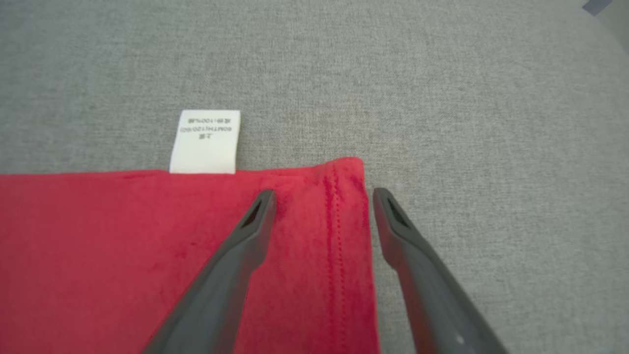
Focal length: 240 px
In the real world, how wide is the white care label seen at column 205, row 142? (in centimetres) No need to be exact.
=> About 3 centimetres.
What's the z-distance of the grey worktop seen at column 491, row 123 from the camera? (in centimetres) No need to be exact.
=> I'd estimate 13 centimetres.
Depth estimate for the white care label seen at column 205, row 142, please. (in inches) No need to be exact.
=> Approximately 4 inches.
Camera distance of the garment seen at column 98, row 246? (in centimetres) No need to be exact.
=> Depth: 9 centimetres.
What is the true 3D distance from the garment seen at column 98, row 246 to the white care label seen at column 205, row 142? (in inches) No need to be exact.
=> Around 2 inches.
